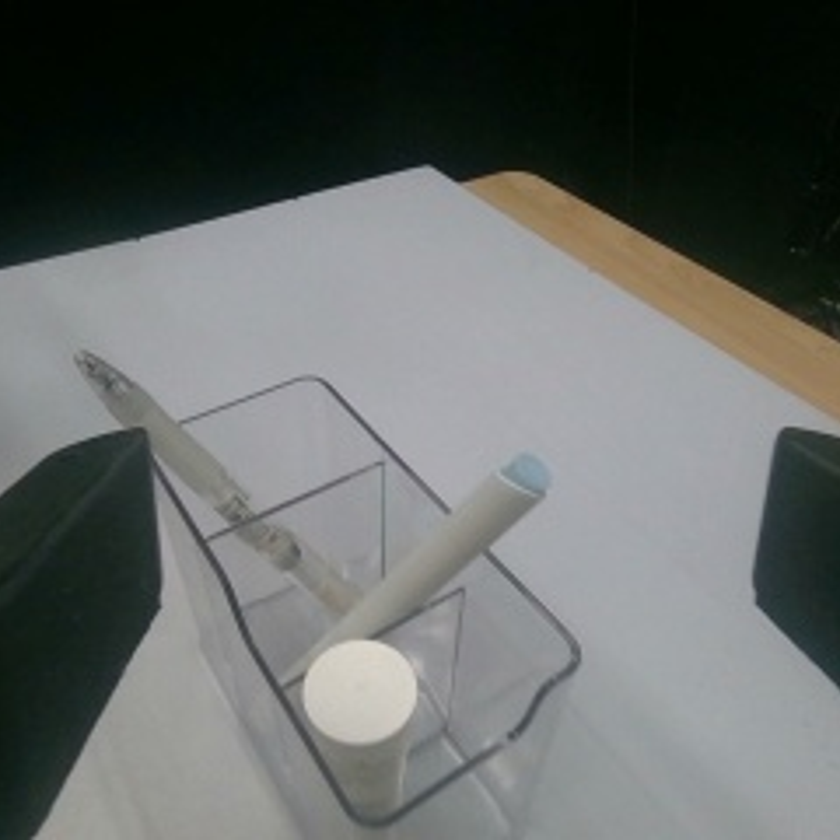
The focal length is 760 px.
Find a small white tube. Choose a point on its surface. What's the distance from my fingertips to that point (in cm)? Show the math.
Where the fingertips would meet: pixel (437, 464), depth ≈ 11.2 cm
Small white tube: pixel (358, 691), depth ≈ 17.6 cm
Forward = object depth - fingertip depth = 17.6 - 11.2 = 6.4 cm
Right of the fingertips ≈ -1.3 cm
Down from the fingertips ≈ 5.6 cm
Distance = √(forward² + right² + down²) = √(6.4² + (-1.3)² + 5.6²) = 8.6 cm
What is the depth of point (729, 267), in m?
1.773
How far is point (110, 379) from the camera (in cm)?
20.5
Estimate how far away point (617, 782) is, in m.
0.250
